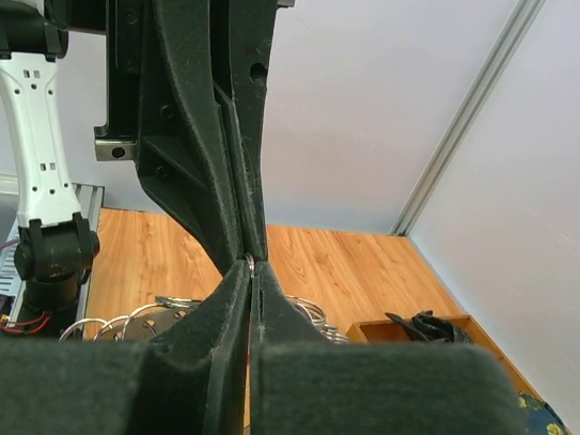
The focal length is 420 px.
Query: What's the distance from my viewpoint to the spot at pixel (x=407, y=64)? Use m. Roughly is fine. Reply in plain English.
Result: The spot at pixel (x=407, y=64) sits 0.84 metres from the camera.
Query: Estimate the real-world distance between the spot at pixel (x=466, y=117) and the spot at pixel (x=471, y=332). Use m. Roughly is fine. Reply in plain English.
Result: The distance of the spot at pixel (x=466, y=117) from the spot at pixel (x=471, y=332) is about 0.46 metres.
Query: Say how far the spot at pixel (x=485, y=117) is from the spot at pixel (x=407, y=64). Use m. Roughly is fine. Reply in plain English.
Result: The Euclidean distance from the spot at pixel (x=485, y=117) to the spot at pixel (x=407, y=64) measures 0.21 metres.
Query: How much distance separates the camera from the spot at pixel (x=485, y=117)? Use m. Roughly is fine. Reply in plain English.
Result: The spot at pixel (x=485, y=117) appears at a camera distance of 0.89 metres.
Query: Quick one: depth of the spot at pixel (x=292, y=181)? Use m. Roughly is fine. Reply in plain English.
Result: The spot at pixel (x=292, y=181) sits 0.92 metres from the camera.
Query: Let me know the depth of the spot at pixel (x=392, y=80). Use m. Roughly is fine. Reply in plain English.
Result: The range from the camera to the spot at pixel (x=392, y=80) is 0.85 metres.
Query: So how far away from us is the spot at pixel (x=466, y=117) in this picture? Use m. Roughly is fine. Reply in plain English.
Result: The distance from the camera to the spot at pixel (x=466, y=117) comes out to 0.92 metres.
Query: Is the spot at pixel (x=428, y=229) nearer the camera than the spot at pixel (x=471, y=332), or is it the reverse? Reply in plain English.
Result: Weighing the spot at pixel (x=428, y=229) against the spot at pixel (x=471, y=332) for camera distance, the nearer is the spot at pixel (x=471, y=332).
